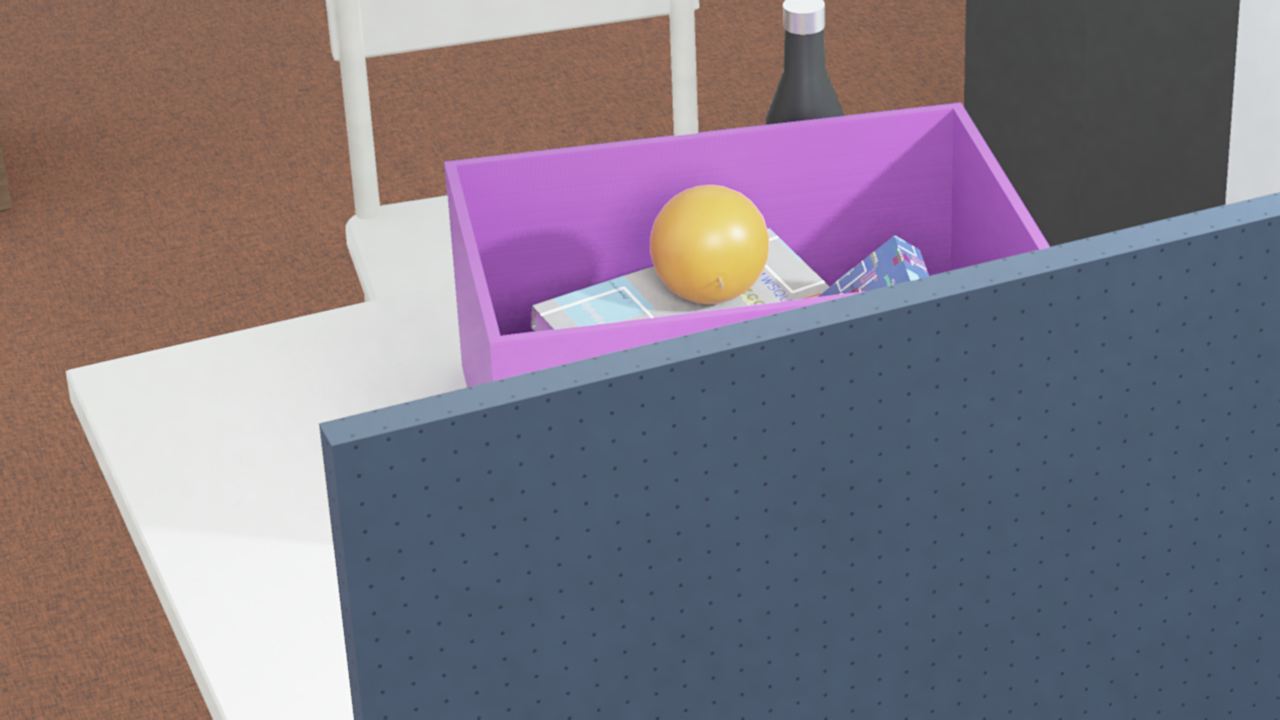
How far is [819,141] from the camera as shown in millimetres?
2100

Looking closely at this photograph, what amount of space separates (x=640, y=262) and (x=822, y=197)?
0.466 ft

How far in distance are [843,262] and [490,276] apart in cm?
26.5

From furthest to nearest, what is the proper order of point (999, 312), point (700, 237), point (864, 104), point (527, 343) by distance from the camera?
point (864, 104), point (700, 237), point (527, 343), point (999, 312)

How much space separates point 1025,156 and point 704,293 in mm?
2162

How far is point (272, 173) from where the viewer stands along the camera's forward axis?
4.43 metres

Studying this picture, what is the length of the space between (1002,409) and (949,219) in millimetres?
805

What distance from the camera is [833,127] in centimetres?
209.6

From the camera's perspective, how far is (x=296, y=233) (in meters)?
4.26

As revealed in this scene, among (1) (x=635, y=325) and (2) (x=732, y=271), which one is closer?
(1) (x=635, y=325)

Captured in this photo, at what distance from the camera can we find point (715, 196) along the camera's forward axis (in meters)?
1.98

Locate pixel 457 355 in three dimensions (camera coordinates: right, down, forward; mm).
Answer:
(-137, -3, 2165)

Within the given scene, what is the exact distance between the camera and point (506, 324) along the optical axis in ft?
7.00

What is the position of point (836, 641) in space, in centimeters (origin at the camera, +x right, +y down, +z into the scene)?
(9.4, 13.5, 138.9)

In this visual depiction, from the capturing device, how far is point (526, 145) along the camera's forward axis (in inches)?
176.17

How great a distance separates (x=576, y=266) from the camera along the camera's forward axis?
2.12 metres

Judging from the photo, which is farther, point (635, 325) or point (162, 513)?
point (162, 513)

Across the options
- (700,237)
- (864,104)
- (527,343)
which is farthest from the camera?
(864,104)

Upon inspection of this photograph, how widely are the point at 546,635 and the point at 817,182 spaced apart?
0.85m

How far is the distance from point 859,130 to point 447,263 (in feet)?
3.86

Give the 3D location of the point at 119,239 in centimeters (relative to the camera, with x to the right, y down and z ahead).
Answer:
(-76.8, -17.8, 426.6)

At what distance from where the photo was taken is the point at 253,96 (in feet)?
15.30
